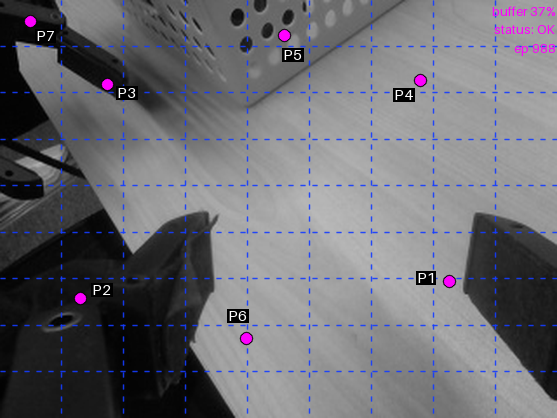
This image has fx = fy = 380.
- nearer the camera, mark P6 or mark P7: mark P6
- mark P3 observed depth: 0.230 meters
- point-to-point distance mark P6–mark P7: 0.194 meters
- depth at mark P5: 0.214 meters
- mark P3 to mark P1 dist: 0.215 meters
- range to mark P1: 0.145 meters
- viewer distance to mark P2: 0.305 meters
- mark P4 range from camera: 0.212 meters
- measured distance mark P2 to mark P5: 0.247 meters
